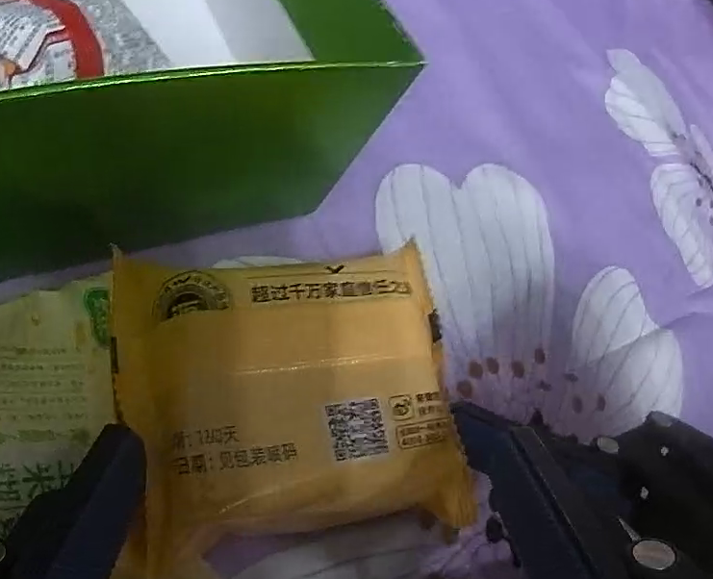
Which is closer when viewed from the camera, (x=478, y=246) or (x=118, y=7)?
(x=118, y=7)

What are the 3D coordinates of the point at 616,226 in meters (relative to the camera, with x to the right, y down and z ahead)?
(0.134, -0.032, 0.283)

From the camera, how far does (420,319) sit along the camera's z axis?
0.509 feet

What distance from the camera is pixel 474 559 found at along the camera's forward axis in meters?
0.162

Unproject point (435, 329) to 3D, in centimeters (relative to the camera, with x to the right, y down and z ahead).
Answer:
(2.1, 1.1, 15.6)

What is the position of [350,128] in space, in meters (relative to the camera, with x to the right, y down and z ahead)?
(-0.001, -0.043, 0.154)

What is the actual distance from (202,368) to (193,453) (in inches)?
0.74

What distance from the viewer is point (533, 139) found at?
27.8 centimetres

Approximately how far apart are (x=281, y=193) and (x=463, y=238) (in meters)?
0.082

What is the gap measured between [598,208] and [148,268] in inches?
9.08

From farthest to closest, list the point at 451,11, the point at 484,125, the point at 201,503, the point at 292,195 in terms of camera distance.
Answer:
the point at 451,11
the point at 484,125
the point at 292,195
the point at 201,503

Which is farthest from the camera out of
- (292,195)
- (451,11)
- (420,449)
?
(451,11)

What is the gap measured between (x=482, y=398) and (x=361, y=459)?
0.239 feet

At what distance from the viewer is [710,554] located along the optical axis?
0.116m

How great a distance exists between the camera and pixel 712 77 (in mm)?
569

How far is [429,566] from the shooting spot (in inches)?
6.06

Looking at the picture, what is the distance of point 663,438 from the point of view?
153 mm

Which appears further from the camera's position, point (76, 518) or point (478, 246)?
point (478, 246)

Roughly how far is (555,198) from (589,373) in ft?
0.287

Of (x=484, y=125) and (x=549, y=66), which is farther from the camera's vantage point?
(x=549, y=66)

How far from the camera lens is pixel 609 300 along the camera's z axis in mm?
251

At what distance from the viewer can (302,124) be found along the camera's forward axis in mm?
140
